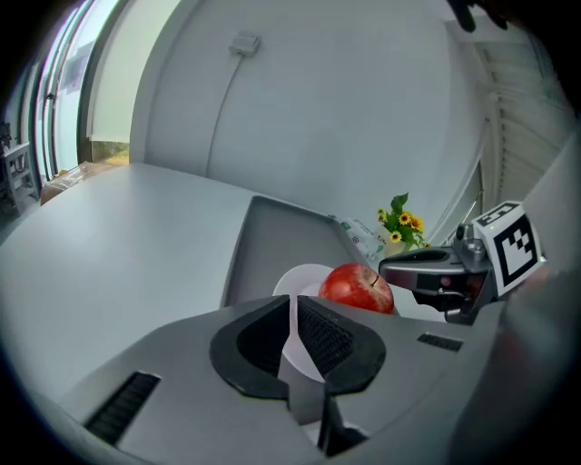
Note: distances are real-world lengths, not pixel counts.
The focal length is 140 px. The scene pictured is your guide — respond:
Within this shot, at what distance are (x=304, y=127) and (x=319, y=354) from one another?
0.586 meters

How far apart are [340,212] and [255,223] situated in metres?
0.546

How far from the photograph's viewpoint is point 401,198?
37.9 centimetres

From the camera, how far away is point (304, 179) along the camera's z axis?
1.805 ft

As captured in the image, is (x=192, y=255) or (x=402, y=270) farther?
(x=192, y=255)

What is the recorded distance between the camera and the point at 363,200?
670 millimetres

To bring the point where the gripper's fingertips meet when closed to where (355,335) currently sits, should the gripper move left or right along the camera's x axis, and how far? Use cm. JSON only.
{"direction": "right", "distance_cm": 2.2}

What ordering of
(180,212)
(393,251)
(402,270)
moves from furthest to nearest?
(393,251)
(180,212)
(402,270)

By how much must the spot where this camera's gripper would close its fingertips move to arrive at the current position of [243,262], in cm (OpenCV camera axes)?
(-7.2, -1.4, 6.2)

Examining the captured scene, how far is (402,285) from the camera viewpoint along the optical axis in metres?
0.136

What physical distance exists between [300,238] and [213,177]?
1.440 feet

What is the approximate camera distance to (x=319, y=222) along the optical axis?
0.371 metres

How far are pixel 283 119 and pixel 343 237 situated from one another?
445mm

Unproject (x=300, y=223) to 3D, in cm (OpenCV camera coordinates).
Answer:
(1.7, -1.9, 32.3)

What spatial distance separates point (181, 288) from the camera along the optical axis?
0.121m

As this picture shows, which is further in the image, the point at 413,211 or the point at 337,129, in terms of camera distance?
the point at 413,211

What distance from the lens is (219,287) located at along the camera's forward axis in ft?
0.468

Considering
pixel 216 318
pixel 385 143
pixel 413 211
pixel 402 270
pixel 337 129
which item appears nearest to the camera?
pixel 216 318

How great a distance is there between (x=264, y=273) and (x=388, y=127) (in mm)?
764

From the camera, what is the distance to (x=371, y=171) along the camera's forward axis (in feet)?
1.894

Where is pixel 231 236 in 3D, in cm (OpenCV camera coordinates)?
(-10.6, 0.8, 22.3)

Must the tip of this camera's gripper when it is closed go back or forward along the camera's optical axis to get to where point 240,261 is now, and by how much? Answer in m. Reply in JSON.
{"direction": "forward", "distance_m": 0.060}

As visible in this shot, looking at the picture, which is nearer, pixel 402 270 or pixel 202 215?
pixel 402 270

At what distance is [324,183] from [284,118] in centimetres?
30.8

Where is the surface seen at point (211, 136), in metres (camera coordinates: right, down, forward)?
(-0.287, -0.336, 0.383)

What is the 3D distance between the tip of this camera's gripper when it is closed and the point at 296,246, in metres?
0.140

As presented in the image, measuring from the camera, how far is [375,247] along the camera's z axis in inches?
12.53
